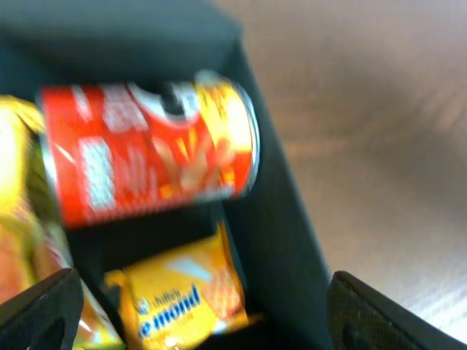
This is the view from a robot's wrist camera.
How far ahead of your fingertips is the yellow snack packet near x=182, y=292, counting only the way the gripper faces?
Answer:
Close to 48 millimeters.
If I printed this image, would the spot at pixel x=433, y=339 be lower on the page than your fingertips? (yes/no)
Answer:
Yes.
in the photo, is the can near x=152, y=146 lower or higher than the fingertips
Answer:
In the photo, the can near x=152, y=146 appears higher than the fingertips.
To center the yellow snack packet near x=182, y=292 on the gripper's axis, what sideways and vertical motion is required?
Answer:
Move 10 millimeters to the left and 53 millimeters down.
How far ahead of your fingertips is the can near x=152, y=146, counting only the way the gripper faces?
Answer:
Close to 63 millimeters.
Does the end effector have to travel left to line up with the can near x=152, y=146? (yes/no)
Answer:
yes
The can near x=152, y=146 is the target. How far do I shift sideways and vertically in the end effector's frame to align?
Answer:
The sideways and vertical offset from the gripper's axis to the can near x=152, y=146 is 22 millimeters to the left and 21 millimeters up.
